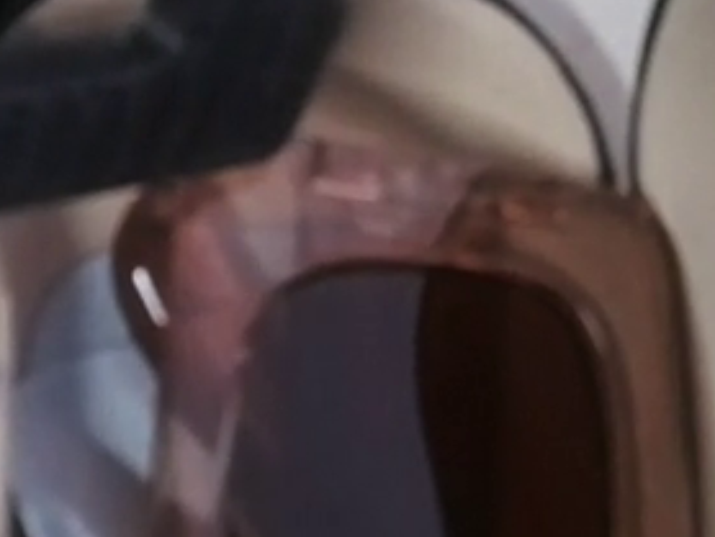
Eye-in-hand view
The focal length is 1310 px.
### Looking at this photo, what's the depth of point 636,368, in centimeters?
11.8

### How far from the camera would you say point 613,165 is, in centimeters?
13.4

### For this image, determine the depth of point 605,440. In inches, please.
4.4

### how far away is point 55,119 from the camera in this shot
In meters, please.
0.085

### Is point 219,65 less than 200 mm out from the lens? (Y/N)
Y

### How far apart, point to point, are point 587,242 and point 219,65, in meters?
0.044

